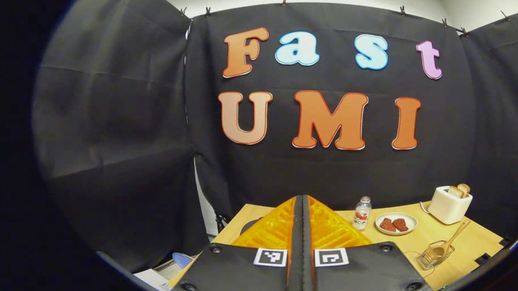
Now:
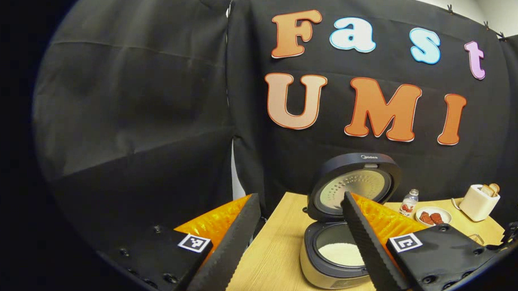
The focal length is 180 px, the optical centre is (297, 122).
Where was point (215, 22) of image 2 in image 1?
[174, 45]
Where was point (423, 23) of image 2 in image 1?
[370, 29]
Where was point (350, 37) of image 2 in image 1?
[294, 52]
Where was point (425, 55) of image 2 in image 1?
[371, 61]
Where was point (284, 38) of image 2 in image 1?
[233, 58]
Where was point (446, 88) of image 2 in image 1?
[396, 92]
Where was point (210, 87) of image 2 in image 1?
[169, 107]
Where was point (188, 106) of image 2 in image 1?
[149, 125]
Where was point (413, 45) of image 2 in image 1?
[358, 53]
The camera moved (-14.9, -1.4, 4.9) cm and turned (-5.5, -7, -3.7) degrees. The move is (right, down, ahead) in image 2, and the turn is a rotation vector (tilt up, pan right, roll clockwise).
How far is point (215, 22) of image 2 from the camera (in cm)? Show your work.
Same point in image 1: (174, 45)
Lens distortion: too large to triangulate
Depth by eye: about 81.3 cm
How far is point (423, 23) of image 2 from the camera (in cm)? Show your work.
Same point in image 1: (370, 29)
Lens distortion: too large to triangulate
Depth by eye: about 68.1 cm
